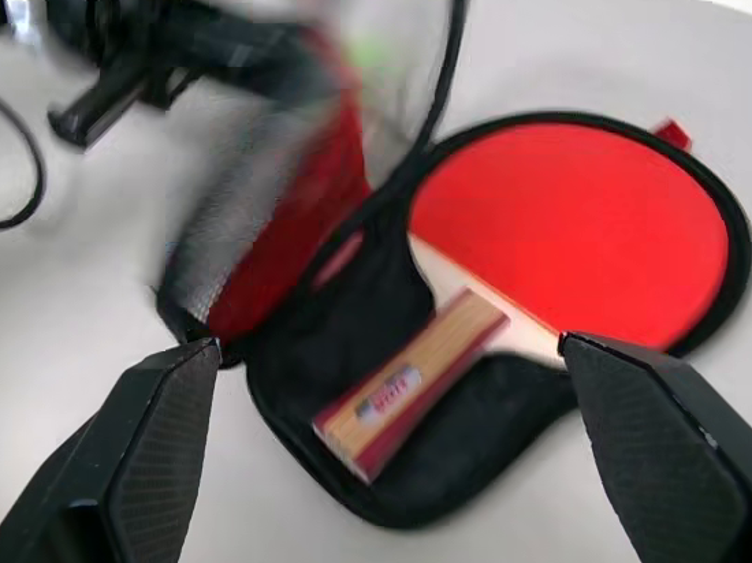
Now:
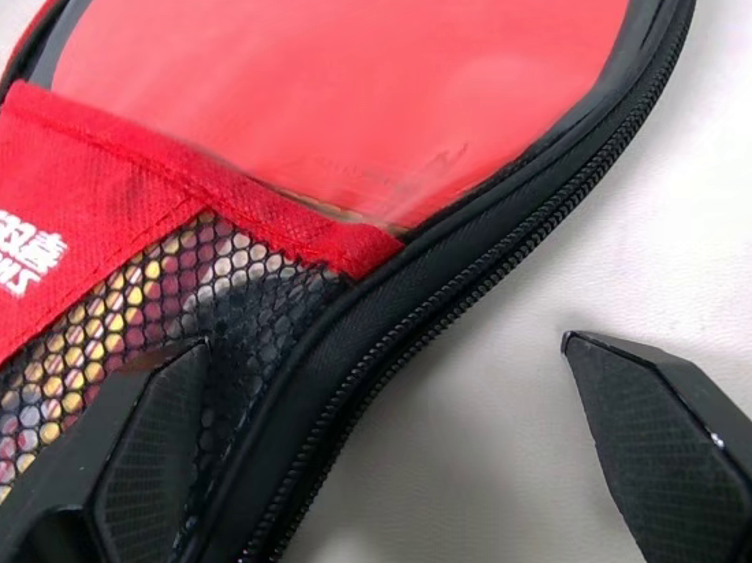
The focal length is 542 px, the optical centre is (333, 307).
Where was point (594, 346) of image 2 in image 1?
on the gripper
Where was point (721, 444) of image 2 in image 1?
on the gripper
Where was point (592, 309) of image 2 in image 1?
hidden
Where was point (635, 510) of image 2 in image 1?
on the gripper
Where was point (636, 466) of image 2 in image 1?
on the gripper
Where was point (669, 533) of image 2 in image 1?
on the gripper
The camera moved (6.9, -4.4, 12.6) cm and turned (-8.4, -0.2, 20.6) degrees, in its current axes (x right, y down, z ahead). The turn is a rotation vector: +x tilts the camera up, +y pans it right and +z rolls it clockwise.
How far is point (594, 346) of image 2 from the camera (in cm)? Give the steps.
Same point in image 1: it moves with the camera, so can't triangulate
Depth ≈ 9.1 cm
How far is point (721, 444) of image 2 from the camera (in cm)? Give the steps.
Same point in image 1: it moves with the camera, so can't triangulate
Depth ≈ 6.4 cm
